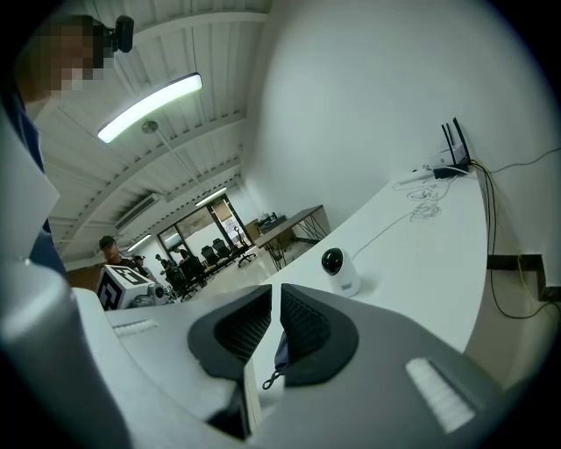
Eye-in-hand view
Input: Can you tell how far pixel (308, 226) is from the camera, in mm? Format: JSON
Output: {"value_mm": 2120}
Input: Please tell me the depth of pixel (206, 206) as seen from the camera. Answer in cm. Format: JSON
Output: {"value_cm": 411.7}
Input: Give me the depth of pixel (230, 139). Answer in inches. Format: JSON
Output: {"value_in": 102.7}
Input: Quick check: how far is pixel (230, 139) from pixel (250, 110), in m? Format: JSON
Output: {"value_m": 1.019}
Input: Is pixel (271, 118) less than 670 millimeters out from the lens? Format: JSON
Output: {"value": false}
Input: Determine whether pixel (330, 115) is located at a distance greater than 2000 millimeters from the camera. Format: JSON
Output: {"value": false}
